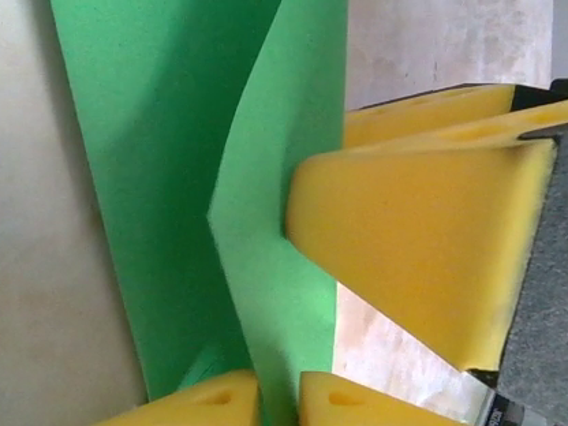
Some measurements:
[request] For this image, determine the depth of point column 309, row 41. (Unit: millimeters)
[reply] 90
[request] how far is it point column 425, row 283 to point column 3, row 228
(Unit: millimeters)
[reply] 59
[request] Tell me the distance from the viewpoint to point column 135, row 93. (Unit: millimeters)
[reply] 83
[request] How far does the camera sit from point column 504, row 148, in millimeters?
[reply] 70
[request] I'd like the distance from the camera to point column 164, row 124. (Unit: millimeters)
[reply] 87
[request] Please tell me the depth of point column 425, row 283 as seen from the camera. (Unit: millimeters)
[reply] 78
[request] Estimate how far from the lens point column 493, row 145 is. (Unit: millimeters)
[reply] 72
[request] Find the distance between point column 3, row 228 and the camera. (Unit: millimeters)
[reply] 72
